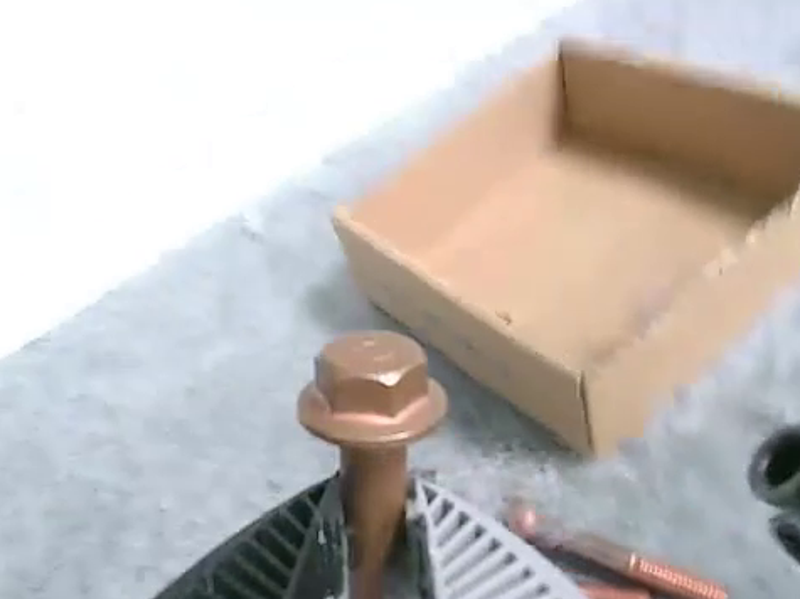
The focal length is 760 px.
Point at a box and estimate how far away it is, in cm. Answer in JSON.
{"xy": [593, 233], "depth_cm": 36.4}
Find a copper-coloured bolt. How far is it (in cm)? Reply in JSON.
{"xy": [371, 399], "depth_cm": 10.4}
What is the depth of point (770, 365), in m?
0.29
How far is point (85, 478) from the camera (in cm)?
36.5
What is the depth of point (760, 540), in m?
0.24
